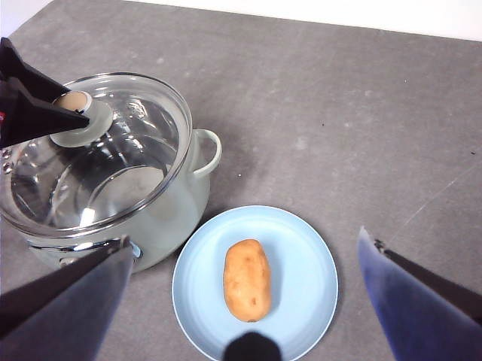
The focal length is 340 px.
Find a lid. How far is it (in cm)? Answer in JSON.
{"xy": [127, 150], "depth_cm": 51.6}
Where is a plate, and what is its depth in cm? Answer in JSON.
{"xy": [301, 278], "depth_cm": 42.5}
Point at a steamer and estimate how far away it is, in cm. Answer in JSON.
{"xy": [180, 203], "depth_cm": 40.3}
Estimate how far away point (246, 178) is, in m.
0.524
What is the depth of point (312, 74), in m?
0.641
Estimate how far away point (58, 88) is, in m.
0.369
